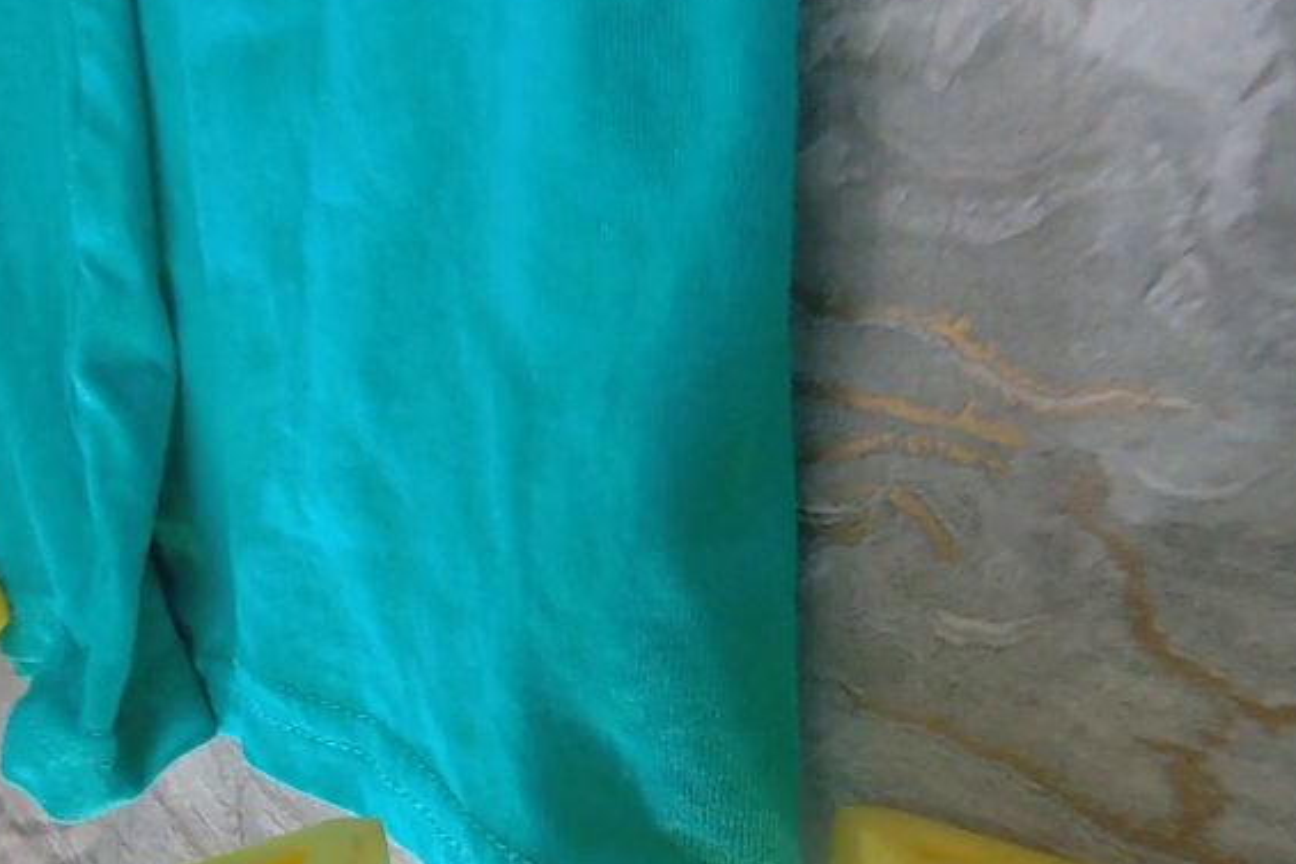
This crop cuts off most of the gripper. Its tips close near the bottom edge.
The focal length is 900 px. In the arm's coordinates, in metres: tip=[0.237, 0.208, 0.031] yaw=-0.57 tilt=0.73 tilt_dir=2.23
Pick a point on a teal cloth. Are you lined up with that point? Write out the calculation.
Teal cloth: at (358, 287)
Where the gripper would land if it went straight down: (627, 842)
Error right in the picture ~ -0.044 m
Error up in the picture ~ 0.060 m
Picture right, in the arm's axes = (cos(yaw), sin(yaw)) = (cos(-0.57), sin(-0.57)) = (0.842, -0.540)
Picture up, in the arm's axes = (-sin(yaw), cos(yaw)) = (0.540, 0.842)
Move = error right * picture right + error up * picture up = -0.044 * (0.842, -0.540) + 0.060 * (0.540, 0.842) = (-0.005, 0.074) m
Target = tip + move = (0.237, 0.208) + (-0.005, 0.074) = (0.232, 0.282) m
Distance to move = sqrt((-0.005)**2 + 0.074**2) = 0.074 m
Lined up (within 0.02 m)? 0.074 >= 0.02, so no
